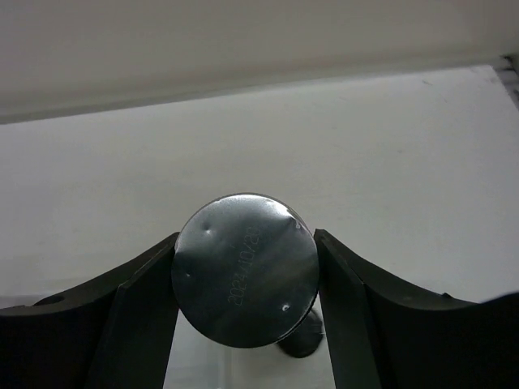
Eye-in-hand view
Q1. The round silver-lidded jar: how wide, in millimeters?
A1. 55 mm

